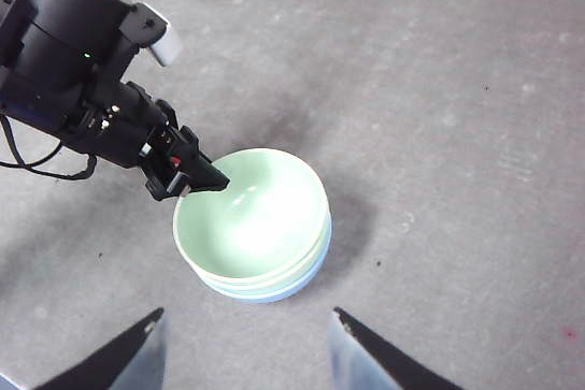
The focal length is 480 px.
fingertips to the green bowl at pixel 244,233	33.3 centimetres
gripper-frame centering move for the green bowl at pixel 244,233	0.4 centimetres left; 10.2 centimetres down
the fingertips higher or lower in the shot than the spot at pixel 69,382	higher
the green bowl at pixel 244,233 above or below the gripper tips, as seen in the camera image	above
